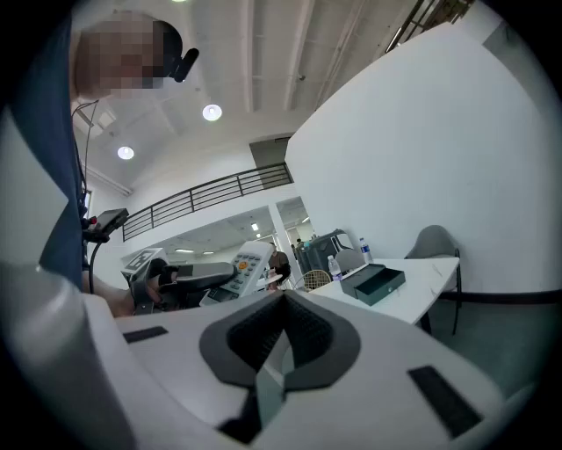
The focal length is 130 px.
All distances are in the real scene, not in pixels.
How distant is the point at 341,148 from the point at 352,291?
1863mm

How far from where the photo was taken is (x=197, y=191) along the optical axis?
11.349 ft

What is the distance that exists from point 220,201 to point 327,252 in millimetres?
3062

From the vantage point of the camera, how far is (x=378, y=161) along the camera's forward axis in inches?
47.66

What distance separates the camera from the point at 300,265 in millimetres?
2817

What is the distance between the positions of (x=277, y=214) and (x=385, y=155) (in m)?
2.761

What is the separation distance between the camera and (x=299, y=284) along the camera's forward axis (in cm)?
318.5

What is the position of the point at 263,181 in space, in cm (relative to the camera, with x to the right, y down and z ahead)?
(-58.5, -129.1, 381.5)

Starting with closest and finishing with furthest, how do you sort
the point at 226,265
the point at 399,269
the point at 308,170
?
the point at 226,265, the point at 399,269, the point at 308,170

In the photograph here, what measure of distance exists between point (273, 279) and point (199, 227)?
2.420 metres

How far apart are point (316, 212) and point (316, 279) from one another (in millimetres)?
1536

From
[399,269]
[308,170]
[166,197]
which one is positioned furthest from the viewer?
[166,197]

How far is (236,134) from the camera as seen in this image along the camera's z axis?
3.905 meters

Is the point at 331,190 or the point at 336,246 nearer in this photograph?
the point at 336,246

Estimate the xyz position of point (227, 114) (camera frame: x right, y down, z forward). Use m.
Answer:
(-2.060, -4.077, 3.866)

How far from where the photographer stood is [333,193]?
224.1cm

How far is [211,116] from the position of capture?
2768mm

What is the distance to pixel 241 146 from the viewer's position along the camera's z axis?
3918 millimetres

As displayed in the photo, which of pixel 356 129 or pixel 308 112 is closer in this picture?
pixel 356 129

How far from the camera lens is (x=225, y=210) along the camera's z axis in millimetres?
3363

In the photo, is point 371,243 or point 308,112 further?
point 308,112

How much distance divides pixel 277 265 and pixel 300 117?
5476 millimetres

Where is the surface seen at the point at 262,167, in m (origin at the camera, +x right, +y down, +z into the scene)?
(-0.657, -1.761, 3.852)
